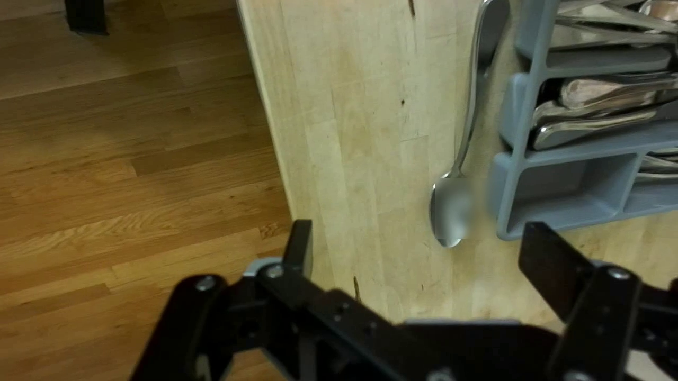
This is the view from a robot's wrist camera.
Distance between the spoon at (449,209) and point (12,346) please It comes to 164.4 centimeters.
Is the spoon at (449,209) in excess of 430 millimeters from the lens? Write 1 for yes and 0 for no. 0
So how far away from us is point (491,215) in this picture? Close to 35.8 centimeters.
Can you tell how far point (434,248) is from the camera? Roughly 36.0 centimeters from the viewpoint.
